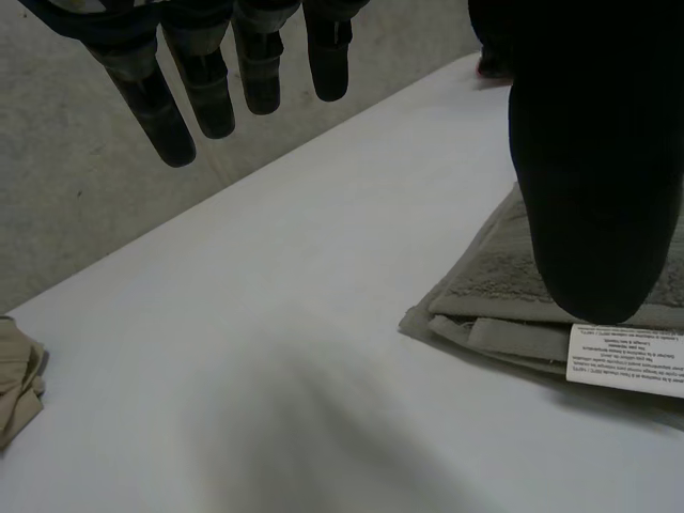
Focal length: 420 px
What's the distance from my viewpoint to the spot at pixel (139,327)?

41.2 cm

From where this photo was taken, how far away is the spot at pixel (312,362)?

28.6 cm

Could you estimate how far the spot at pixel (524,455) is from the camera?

18.9 cm

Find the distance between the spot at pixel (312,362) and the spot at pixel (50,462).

19.7 cm

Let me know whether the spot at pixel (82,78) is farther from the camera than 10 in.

Yes

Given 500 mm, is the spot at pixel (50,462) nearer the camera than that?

Yes

